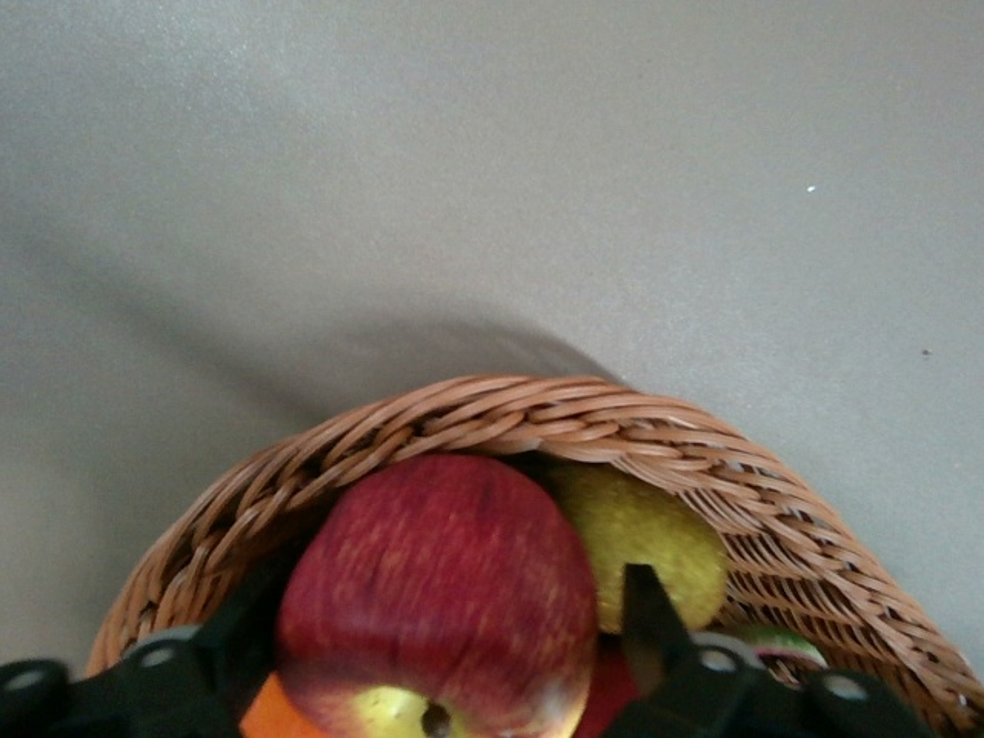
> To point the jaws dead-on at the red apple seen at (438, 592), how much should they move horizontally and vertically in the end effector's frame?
About 0.1 cm to the left and 2.6 cm up.
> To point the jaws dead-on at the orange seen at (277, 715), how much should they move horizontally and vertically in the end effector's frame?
About 4.3 cm to the left and 1.9 cm down.
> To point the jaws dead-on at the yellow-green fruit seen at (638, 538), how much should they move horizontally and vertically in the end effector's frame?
About 5.0 cm to the right and 1.7 cm up.
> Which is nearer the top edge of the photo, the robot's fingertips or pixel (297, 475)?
Pixel (297, 475) is closer to the top edge than the robot's fingertips.
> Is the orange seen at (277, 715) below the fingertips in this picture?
Yes.
